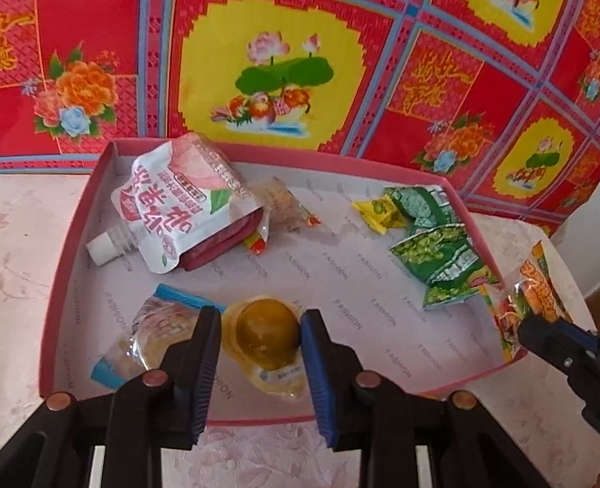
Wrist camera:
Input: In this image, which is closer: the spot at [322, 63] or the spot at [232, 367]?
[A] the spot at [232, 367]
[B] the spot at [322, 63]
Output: [A] the spot at [232, 367]
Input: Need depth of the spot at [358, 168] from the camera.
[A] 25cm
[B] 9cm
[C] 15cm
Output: [A] 25cm
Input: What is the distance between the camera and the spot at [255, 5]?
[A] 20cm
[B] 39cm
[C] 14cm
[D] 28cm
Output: [C] 14cm
